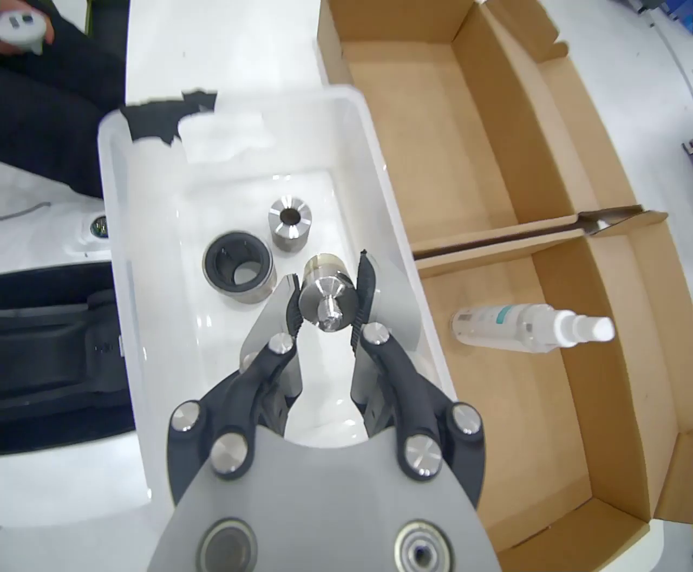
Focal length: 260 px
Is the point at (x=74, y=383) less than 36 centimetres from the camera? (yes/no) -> No.
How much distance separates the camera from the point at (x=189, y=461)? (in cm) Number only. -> 6.0
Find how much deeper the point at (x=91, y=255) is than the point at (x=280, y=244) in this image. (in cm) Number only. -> 18.7
